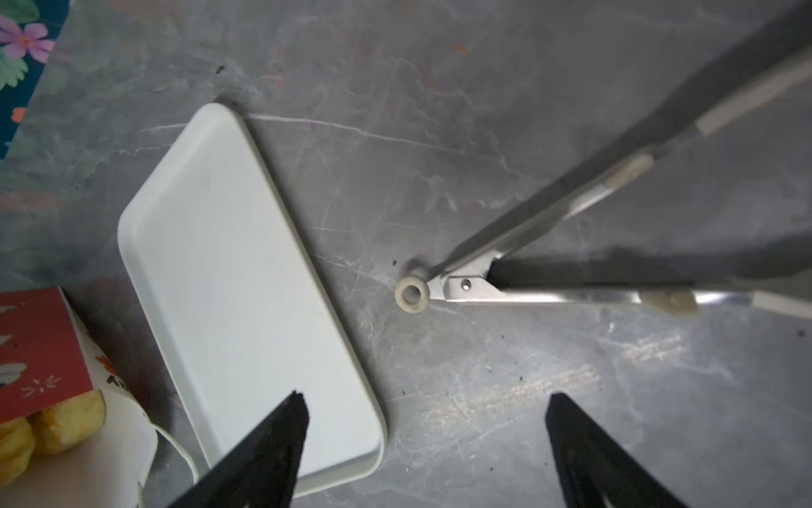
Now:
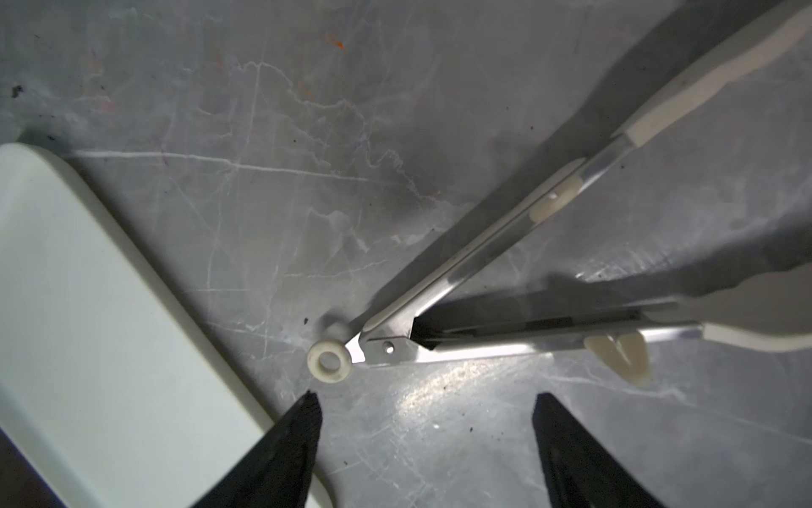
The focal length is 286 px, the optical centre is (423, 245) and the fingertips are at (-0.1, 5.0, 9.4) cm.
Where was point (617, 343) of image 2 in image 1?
[670, 297]
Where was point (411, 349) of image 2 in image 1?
[485, 289]
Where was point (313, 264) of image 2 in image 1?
[409, 216]
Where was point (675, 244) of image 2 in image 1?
[734, 232]
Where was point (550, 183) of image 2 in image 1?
[622, 162]
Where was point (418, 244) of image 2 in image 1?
[499, 209]
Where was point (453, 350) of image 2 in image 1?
[519, 293]
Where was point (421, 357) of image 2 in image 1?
[491, 296]
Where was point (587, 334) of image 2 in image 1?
[642, 290]
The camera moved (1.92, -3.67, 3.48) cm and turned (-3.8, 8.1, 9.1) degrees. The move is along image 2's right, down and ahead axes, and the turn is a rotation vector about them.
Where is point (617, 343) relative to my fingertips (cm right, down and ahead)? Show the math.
Same point in image 1: (670, 297)
Lens distortion: small
With the camera's turn undone = (670, 297) rotated by (3.8, -8.1, -9.1) degrees = (609, 241)
Parallax in y = 241 - 343 = -102 px
Pixels from centre = 241 - 245 = -4 px
Depth = (focal length * move down - pixels from centre * move ahead) / parallax = (286 * (-3.67) - (-4) * 3.48) / (-102) = (-1049.62 - (-13.92)) / (-102) = -1035.7 / (-102) = 10.2 cm
Right of the camera ≈ 6.9 cm
Down from the camera ≈ 3.3 cm
Offset = (right, down, depth) - fingertips = (6.9, 3.3, 10.2) - (-0.1, 5.0, 9.4) = (7.0, -1.7, 0.8) cm
Between the fingers? no
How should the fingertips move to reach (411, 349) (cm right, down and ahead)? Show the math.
Same point in image 1: (485, 289)
Lens distortion: small
With the camera's turn undone = (485, 289) rotated by (3.8, -8.1, -9.1) degrees = (448, 262)
Parallax in y = 262 - 349 = -87 px
Pixels from centre = 262 - 245 = 17 px
Depth = (focal length * move down - pixels from centre * move ahead) / parallax = (286 * (-3.67) - 17 * 3.48) / (-87) = (-1049.62 - 59.16) / (-87) = -1108.78 / (-87) = 12.7 cm
Right of the camera ≈ -0.5 cm
Down from the camera ≈ 4.4 cm
Offset = (right, down, depth) - fingertips = (-0.5, 4.4, 12.7) - (-0.1, 5.0, 9.4) = (-0.4, -0.6, 3.3) cm
Between the fingers? no
